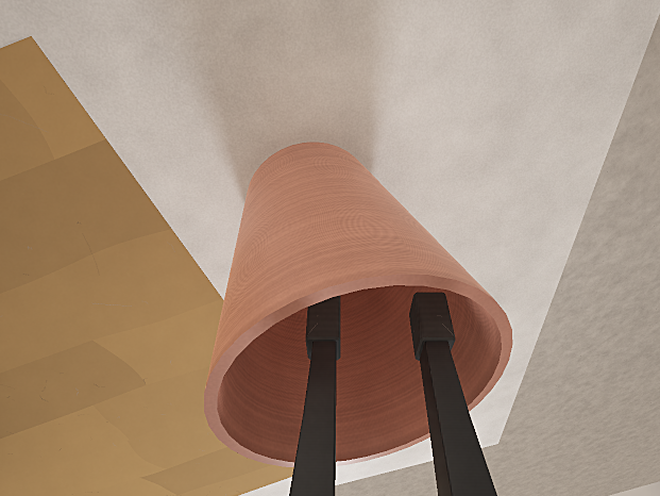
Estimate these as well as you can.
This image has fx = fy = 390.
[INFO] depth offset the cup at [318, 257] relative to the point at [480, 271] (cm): -14.0
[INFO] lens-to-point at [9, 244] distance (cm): 16.2
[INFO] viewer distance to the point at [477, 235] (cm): 20.9
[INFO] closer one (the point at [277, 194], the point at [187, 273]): point at [277, 194]
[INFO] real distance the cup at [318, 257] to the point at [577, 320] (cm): 223.3
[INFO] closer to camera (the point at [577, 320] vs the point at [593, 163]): point at [593, 163]
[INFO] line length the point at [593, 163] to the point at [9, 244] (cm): 26.7
